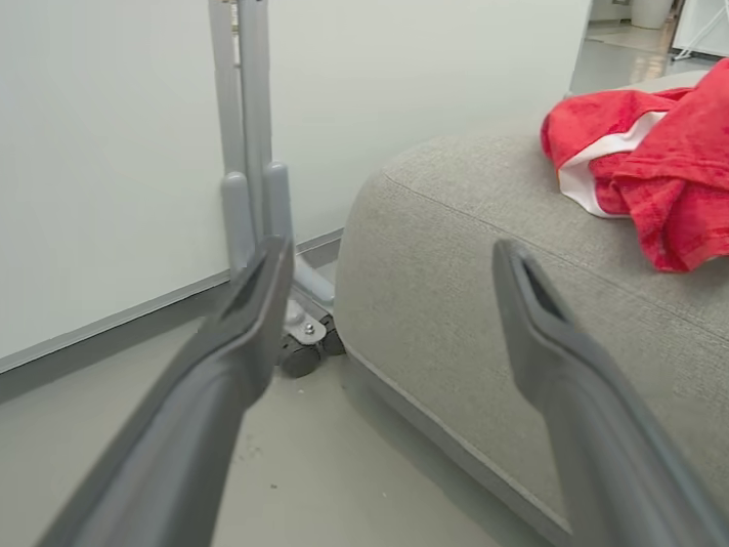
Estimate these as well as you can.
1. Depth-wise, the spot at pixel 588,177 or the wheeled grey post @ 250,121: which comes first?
spot at pixel 588,177
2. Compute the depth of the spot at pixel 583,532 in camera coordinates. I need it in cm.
7.0
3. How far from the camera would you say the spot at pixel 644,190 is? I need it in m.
0.355
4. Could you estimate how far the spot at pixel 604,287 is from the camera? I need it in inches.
14.6
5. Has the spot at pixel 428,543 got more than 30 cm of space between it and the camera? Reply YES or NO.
YES
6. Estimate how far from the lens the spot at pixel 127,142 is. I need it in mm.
601
